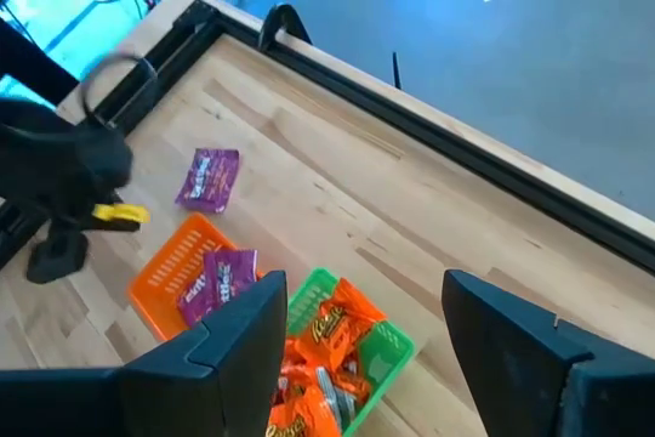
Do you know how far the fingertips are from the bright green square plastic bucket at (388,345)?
Roughly 10.0 inches.
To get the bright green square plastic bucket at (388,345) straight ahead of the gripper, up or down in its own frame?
Down.
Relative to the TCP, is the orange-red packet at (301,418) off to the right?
No.
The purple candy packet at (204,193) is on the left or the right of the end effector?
Left.
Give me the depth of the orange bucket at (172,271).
Roughly 17.4 inches.
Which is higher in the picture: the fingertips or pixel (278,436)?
The fingertips.
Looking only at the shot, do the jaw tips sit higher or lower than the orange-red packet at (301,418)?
Higher.
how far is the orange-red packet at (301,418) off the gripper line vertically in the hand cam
7.9 inches down.
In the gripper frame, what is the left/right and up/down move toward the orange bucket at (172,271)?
7.7 inches left / 6.0 inches down.
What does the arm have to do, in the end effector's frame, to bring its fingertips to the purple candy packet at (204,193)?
7.1 inches left / 3.5 inches down / 15.2 inches forward.
